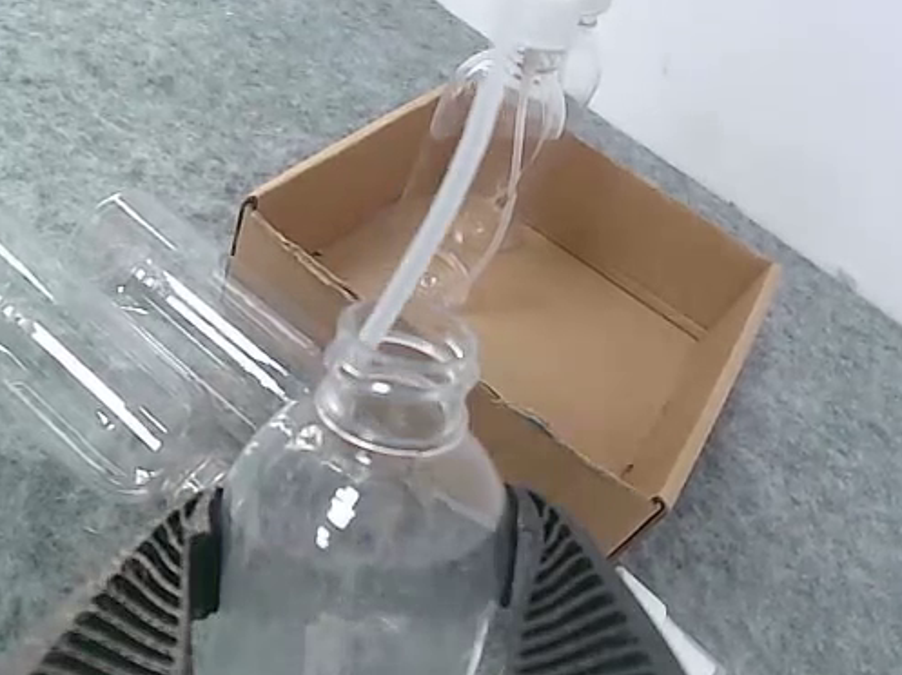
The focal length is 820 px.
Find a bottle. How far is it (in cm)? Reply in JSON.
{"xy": [365, 496], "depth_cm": 11.6}
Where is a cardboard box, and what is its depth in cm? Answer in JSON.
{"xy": [616, 323], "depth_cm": 35.4}
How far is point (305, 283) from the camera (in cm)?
26.3
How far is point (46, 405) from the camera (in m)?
0.249
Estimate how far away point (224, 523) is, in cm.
12.2
